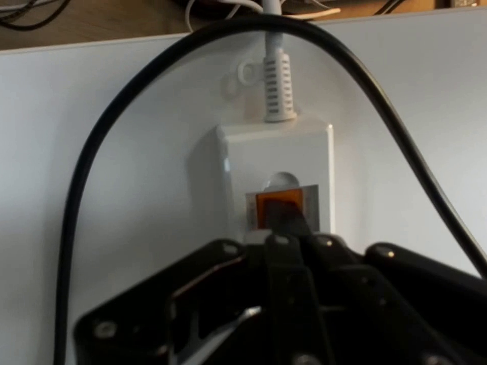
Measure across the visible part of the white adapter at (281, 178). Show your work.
Real span: about 4.8 cm
Edge pixels: (224, 184), (333, 174)
Span in the image = sqrt((333 - 224)^2 + (184 - 174)^2) = 109 px
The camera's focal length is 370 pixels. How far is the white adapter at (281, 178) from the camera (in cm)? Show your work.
Depth = focal length * real span / span in the image = 370 * 4.8 / 109 = 16.3 cm
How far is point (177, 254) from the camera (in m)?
0.212
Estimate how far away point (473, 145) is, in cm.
20.1
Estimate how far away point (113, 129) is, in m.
0.189
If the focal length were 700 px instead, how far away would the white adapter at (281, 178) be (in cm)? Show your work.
Depth = focal length * real span / span in the image = 700 * 4.8 / 109 = 30.8 cm
